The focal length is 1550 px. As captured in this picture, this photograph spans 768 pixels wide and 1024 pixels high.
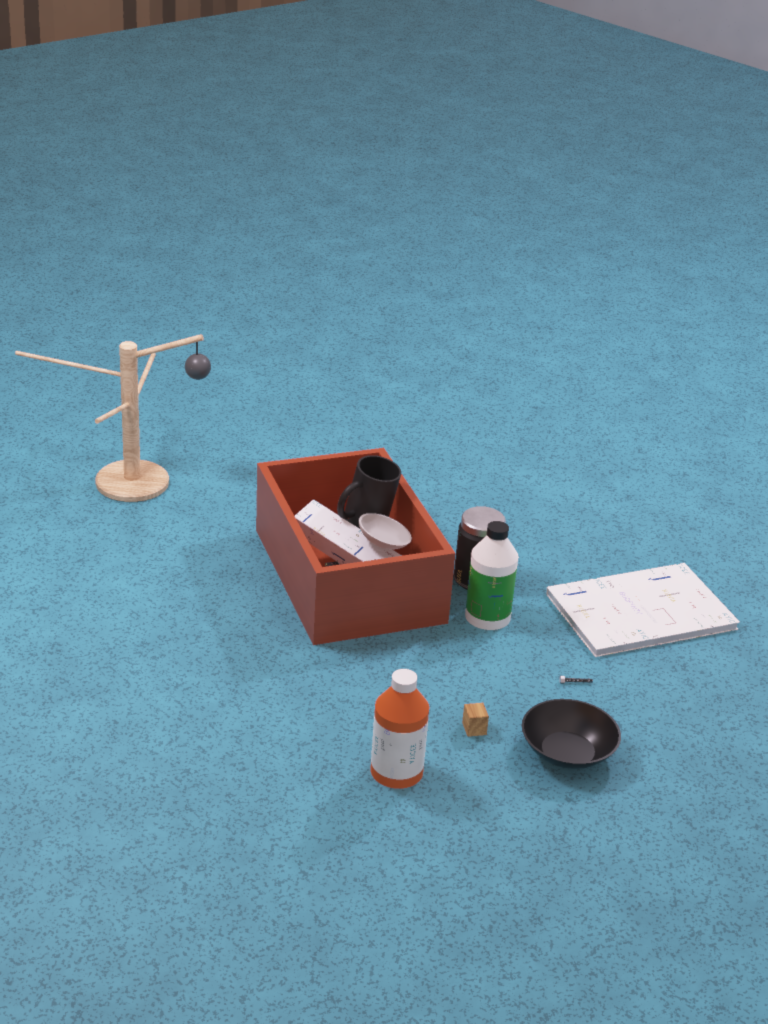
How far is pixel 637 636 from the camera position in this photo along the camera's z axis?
7.134 ft

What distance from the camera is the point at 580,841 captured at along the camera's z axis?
184.0 centimetres

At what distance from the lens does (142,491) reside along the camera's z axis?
242.3 centimetres

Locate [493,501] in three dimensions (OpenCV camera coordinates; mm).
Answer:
(176, -17, 2487)

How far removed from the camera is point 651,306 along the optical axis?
317.6 centimetres

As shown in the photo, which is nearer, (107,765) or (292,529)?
(107,765)

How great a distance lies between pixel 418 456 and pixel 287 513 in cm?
45.6

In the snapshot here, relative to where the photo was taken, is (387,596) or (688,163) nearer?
(387,596)

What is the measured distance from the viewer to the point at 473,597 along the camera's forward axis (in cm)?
217.6

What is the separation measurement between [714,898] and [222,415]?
1271 mm

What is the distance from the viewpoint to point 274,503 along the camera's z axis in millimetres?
2241

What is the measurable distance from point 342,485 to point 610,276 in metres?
1.171

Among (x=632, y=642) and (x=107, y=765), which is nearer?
(x=107, y=765)

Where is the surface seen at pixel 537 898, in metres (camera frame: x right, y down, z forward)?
(0.174, 0.438, 1.758)

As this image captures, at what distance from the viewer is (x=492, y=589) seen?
2.153 meters

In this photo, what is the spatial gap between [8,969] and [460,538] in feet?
2.970

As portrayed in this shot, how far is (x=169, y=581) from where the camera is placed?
2.245m
